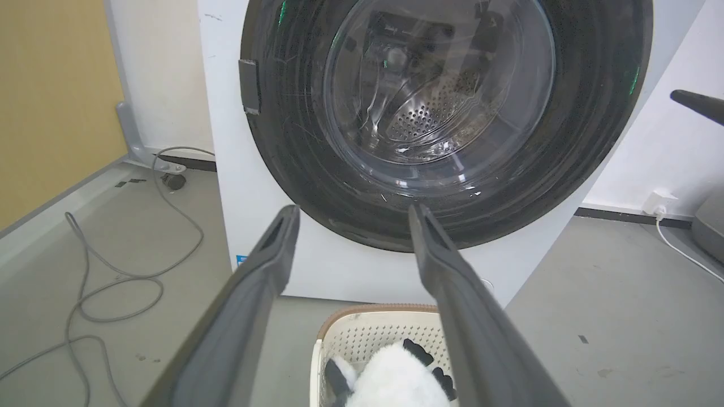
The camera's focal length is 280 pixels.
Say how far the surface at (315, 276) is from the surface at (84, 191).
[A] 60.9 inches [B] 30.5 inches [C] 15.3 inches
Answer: [B] 30.5 inches
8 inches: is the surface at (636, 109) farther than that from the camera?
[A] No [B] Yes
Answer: [B] Yes
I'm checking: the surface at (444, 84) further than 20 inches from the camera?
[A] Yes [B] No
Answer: [B] No
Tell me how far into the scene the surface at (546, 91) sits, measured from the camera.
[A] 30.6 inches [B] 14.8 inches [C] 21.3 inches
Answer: [B] 14.8 inches
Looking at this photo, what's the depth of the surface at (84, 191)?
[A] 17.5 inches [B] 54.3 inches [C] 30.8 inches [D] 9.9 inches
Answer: [C] 30.8 inches
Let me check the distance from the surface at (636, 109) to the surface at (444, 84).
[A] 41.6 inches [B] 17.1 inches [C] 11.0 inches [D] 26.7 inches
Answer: [C] 11.0 inches
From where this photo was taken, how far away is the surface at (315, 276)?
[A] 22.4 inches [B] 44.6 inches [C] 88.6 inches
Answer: [A] 22.4 inches
